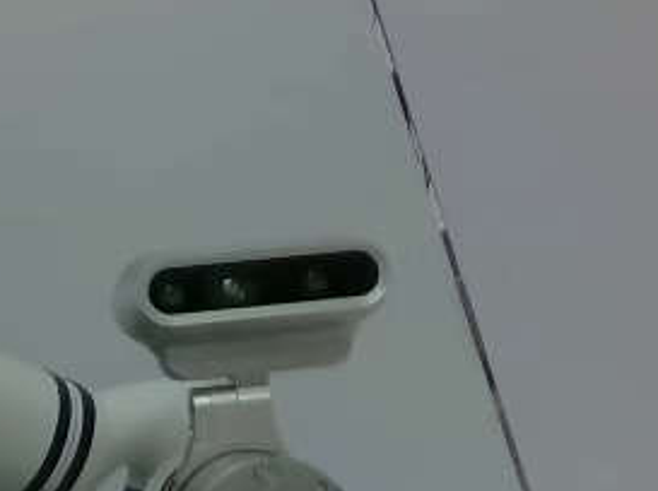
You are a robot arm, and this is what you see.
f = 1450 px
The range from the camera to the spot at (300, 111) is 84 centimetres.
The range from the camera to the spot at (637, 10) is 83 centimetres.
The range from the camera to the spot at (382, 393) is 86 centimetres.
